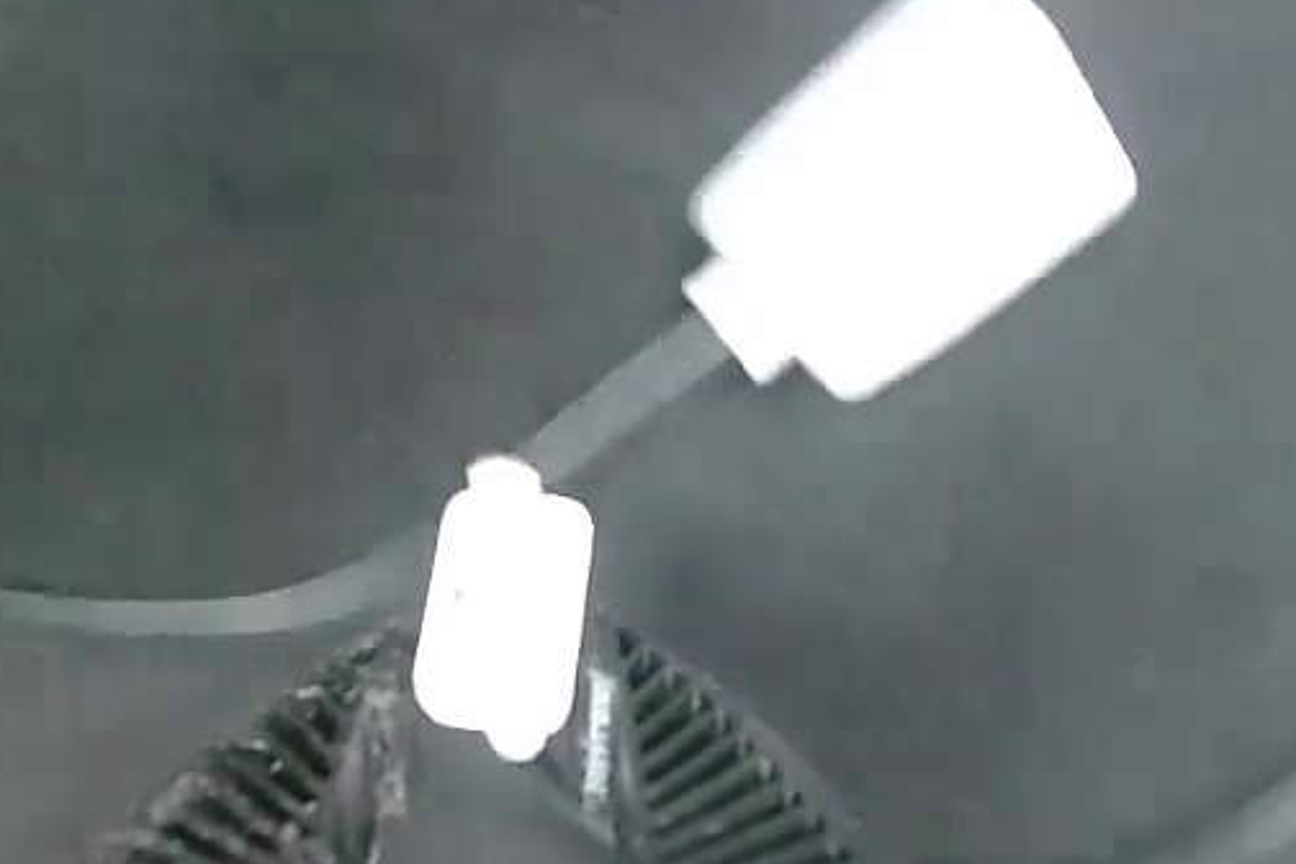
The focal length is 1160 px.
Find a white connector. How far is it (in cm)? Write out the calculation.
Position in the image: (945, 158)
Opposite edges: (807, 78), (988, 315)
Apparent size = √((988 - 807)² + (315 - 78)²) = 298 px
True size ≈ 4.3 cm
Depth = focal length × true size / apparent size = 1160 × 4.3 / 298 = 16.7 cm
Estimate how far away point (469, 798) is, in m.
0.204
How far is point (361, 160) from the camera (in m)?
0.169
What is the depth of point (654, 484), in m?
0.188
